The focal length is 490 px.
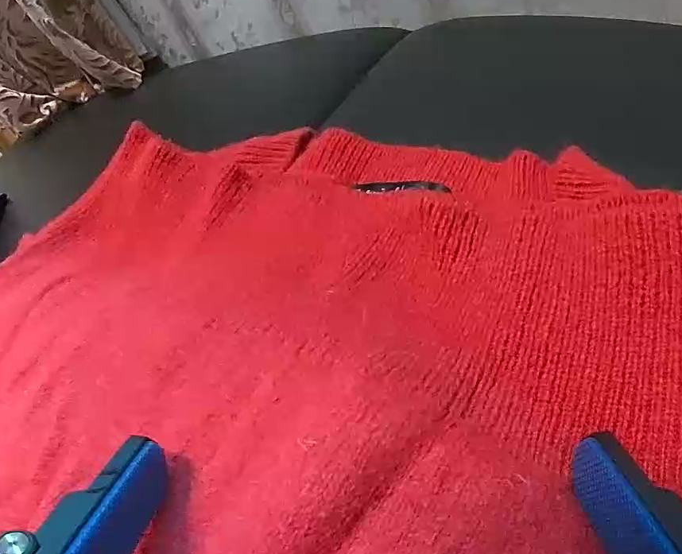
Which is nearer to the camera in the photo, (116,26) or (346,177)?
(346,177)

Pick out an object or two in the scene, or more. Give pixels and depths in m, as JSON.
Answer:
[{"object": "sweater", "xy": [408, 372], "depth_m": 0.124}]

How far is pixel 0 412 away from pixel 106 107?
530 millimetres

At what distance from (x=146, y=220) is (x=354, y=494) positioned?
0.175 meters

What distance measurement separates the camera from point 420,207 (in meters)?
0.173

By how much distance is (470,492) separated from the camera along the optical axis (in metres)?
0.098

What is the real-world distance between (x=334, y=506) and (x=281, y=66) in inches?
15.45

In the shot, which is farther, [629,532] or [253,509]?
[253,509]

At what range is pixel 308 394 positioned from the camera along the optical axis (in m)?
0.123

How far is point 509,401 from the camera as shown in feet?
0.375

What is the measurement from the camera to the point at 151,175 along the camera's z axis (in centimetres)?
23.8

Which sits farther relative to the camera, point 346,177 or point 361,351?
point 346,177

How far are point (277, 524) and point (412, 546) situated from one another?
1.18 inches

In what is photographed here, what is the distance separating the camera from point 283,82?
376 millimetres

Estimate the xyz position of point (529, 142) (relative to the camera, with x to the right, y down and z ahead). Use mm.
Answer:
(87, -63, 208)

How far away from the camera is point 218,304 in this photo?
0.162 meters

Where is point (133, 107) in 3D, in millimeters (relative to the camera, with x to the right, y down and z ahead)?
(-245, -200, 515)

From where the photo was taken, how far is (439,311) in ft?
0.459
